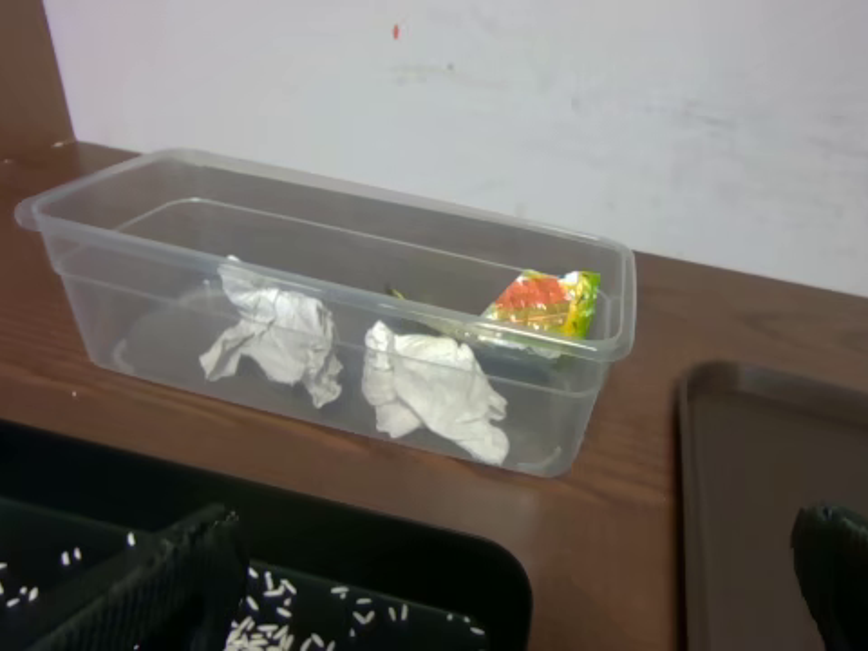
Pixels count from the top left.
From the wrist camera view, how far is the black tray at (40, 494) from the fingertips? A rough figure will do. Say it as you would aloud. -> two hundred sixty-seven millimetres
